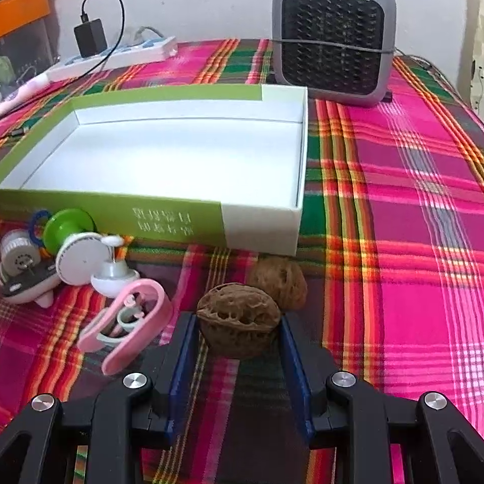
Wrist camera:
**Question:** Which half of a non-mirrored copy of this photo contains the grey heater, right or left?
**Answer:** right

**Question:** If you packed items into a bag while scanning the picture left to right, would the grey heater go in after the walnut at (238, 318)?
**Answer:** yes

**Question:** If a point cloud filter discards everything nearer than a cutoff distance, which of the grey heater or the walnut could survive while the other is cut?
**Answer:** the grey heater

